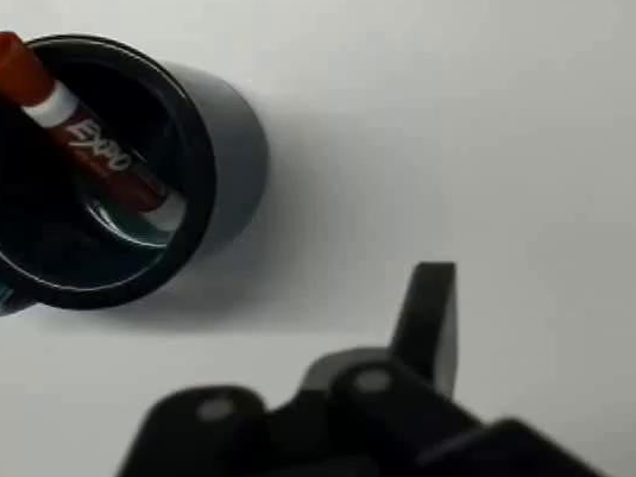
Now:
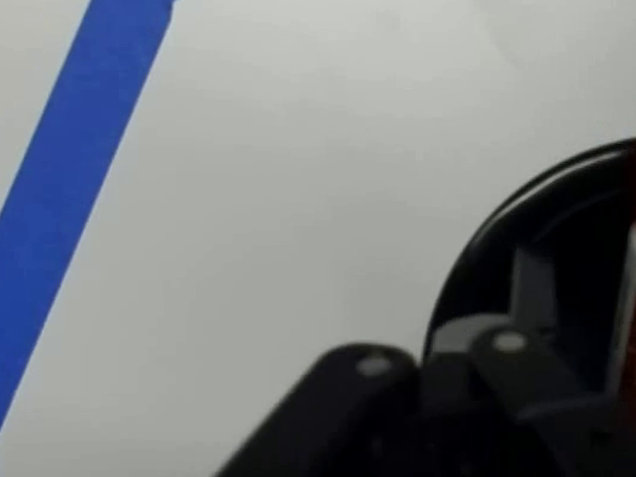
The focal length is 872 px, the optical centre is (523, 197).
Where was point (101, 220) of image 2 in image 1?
out of view
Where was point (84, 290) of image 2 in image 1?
out of view
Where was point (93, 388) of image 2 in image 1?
out of view
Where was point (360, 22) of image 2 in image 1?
out of view
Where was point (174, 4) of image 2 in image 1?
out of view
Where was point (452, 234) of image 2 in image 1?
hidden
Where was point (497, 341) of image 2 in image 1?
on the gripper
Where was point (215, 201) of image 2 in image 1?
out of view
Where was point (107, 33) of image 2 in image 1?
out of view
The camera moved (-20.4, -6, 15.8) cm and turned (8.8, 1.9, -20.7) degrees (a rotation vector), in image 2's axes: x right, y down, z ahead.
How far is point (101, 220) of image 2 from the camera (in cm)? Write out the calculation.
In image 1: out of view, so can't triangulate
Depth: about 25.4 cm
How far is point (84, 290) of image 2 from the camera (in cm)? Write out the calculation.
In image 1: out of view, so can't triangulate
Depth: about 25.2 cm
